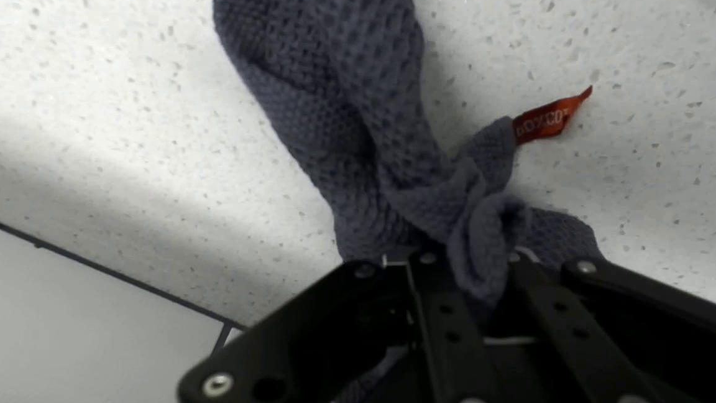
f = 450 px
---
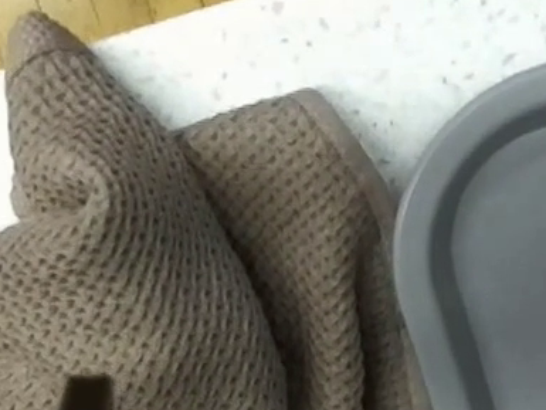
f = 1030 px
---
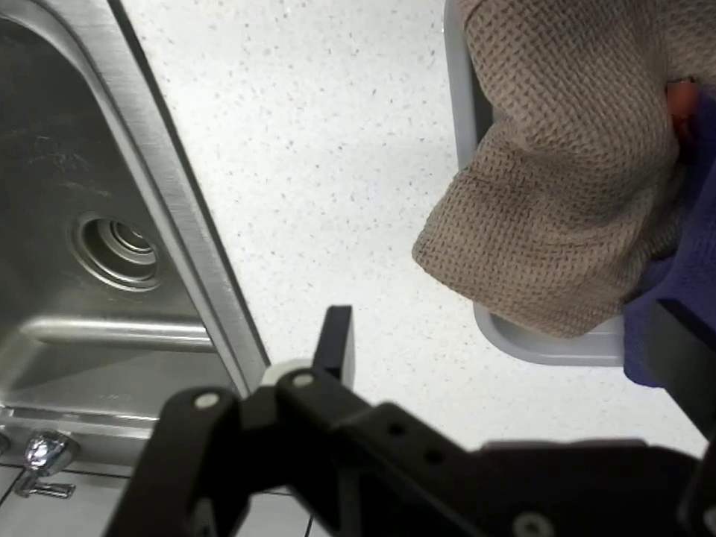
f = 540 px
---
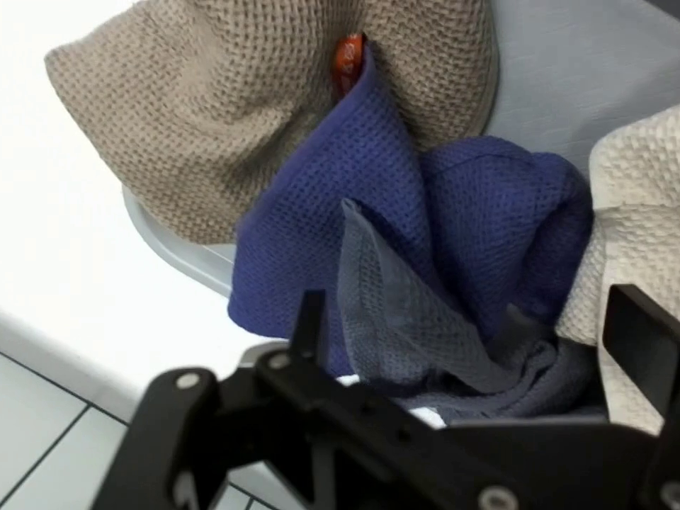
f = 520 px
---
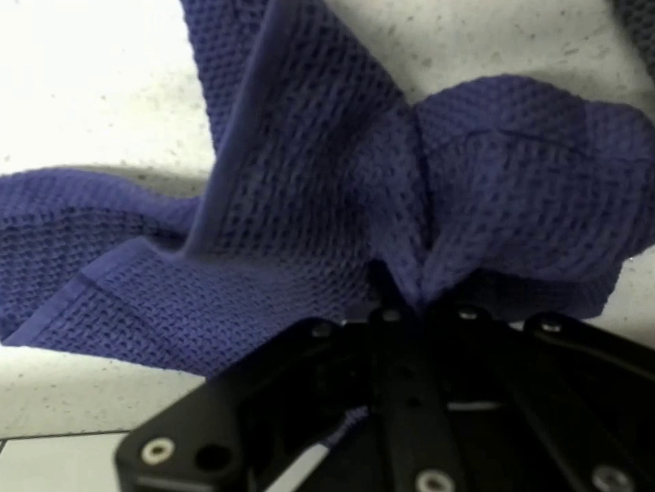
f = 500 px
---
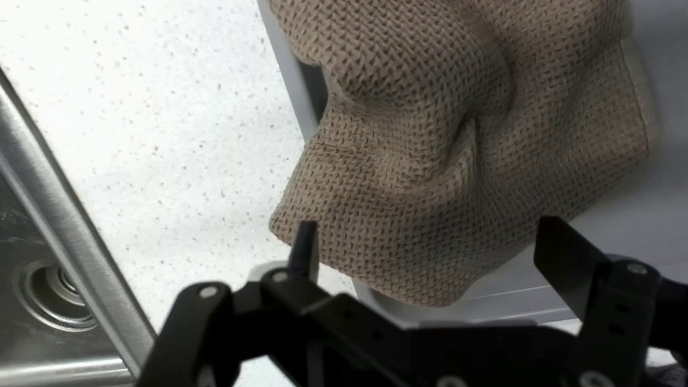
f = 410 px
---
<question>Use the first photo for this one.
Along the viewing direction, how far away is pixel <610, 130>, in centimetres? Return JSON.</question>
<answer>{"estimate_cm": 17.4}</answer>
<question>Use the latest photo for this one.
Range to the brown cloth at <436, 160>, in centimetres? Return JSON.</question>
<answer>{"estimate_cm": 20.0}</answer>
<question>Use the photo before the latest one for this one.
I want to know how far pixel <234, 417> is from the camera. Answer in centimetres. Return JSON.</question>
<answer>{"estimate_cm": 9.1}</answer>
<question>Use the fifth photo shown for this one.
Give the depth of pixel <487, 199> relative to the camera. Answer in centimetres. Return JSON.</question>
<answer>{"estimate_cm": 13.0}</answer>
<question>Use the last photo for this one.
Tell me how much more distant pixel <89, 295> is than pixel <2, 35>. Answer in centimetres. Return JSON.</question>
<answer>{"estimate_cm": 9.4}</answer>
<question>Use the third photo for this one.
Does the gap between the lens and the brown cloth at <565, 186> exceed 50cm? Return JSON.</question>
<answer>{"estimate": false}</answer>
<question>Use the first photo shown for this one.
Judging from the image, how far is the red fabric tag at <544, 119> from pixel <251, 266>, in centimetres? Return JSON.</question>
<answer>{"estimate_cm": 16.9}</answer>
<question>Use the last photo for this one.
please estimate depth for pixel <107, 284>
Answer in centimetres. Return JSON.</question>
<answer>{"estimate_cm": 33.3}</answer>
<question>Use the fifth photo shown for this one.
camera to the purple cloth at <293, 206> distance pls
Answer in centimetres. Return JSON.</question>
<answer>{"estimate_cm": 14.4}</answer>
